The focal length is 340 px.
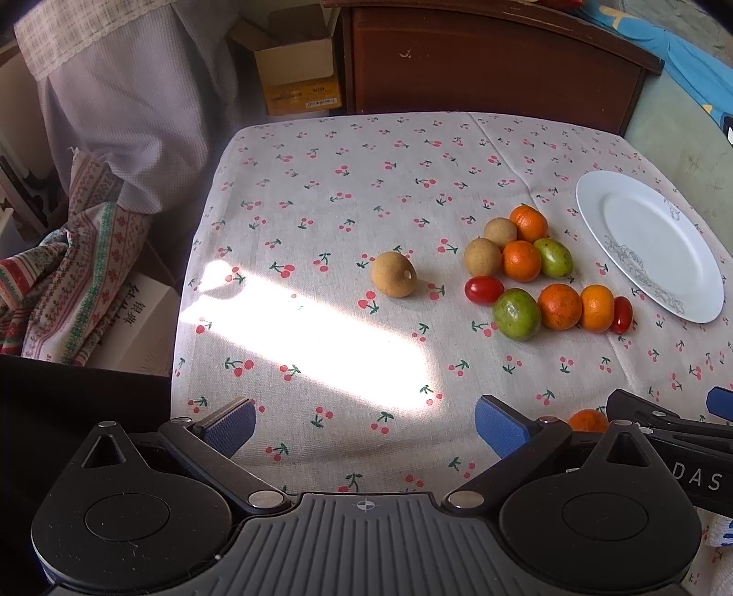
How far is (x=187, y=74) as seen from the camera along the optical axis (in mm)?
332

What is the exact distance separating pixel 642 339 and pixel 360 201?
25.4 centimetres

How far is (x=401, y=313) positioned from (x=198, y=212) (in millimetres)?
448

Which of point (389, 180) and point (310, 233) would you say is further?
point (389, 180)

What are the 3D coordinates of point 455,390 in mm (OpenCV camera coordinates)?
(50, 42, 187)

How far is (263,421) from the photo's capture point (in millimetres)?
177

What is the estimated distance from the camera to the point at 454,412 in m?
0.180

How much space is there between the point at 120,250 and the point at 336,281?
32.5 cm

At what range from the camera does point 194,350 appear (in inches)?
7.82

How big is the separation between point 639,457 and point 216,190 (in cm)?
34.7

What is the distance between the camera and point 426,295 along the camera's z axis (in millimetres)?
223

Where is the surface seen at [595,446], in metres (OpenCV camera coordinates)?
(0.061, 0.035, 0.072)

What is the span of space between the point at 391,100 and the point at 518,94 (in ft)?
0.580

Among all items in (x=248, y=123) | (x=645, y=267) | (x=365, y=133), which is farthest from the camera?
(x=248, y=123)

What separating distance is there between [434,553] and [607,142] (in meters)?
0.550

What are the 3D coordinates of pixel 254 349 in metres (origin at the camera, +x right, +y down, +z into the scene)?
(-0.069, 0.020, 0.201)

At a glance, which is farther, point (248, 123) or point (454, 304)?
point (248, 123)

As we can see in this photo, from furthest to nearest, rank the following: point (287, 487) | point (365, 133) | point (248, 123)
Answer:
point (248, 123) → point (365, 133) → point (287, 487)

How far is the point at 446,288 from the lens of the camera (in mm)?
225

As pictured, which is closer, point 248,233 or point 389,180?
point 248,233

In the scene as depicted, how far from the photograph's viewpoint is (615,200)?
28.0 centimetres

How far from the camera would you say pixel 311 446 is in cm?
17.0

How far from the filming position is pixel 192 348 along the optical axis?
0.655 feet
